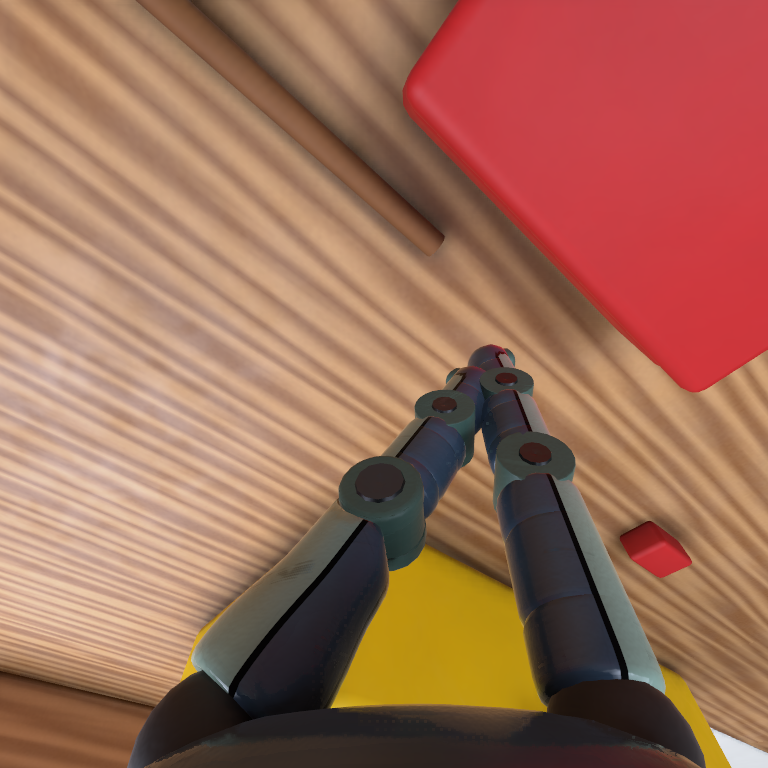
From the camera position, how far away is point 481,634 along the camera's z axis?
38.2 centimetres

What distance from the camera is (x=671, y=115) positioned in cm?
14.4

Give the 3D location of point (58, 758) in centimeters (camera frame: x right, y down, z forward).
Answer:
(-49.2, 56.6, 59.3)

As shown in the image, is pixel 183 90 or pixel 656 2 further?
pixel 183 90

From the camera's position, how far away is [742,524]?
1.384 feet

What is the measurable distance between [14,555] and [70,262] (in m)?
0.393

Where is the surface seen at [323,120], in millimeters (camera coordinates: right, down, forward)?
(-34, -146, 218)

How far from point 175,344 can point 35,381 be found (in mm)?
126

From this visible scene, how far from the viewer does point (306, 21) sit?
0.639 feet

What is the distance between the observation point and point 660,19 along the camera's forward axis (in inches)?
5.11

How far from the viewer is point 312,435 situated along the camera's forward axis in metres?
0.347

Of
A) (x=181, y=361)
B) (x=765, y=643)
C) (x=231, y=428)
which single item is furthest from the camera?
(x=765, y=643)

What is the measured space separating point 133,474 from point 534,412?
1.347 feet

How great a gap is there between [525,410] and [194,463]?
0.364m

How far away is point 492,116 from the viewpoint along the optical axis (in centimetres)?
14.4

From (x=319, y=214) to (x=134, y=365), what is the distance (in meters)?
0.189

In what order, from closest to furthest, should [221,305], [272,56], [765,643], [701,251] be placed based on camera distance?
[701,251] < [272,56] < [221,305] < [765,643]

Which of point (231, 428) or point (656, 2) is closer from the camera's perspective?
point (656, 2)

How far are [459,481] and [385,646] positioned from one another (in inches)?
5.97

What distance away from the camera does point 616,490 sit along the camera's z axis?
39.0 centimetres

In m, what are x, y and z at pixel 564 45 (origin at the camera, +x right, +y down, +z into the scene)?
(0.061, -0.115, 0.133)

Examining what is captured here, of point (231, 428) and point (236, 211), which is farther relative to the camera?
point (231, 428)

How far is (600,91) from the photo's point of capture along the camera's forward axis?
0.140 metres
